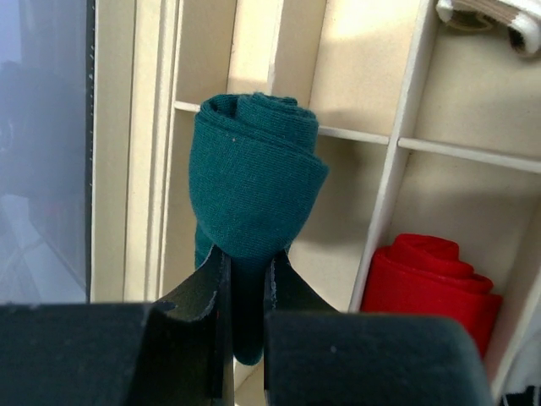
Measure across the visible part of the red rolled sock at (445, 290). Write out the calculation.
True size ≈ 5.5 cm
Endpoints: (371, 262), (498, 310)
Apparent size = √((498 − 371)² + (310 − 262)²) = 136 px
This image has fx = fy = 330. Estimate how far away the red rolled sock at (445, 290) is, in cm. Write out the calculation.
Distance from the camera = focal length × true size / apparent size = 330 × 5.5 / 136 = 13.3 cm
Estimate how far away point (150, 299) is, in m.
0.212
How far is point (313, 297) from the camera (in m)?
0.083
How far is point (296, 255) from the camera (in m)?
0.199
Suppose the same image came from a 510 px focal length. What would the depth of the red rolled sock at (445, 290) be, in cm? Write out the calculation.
Distance from the camera = focal length × true size / apparent size = 510 × 5.5 / 136 = 20.6 cm
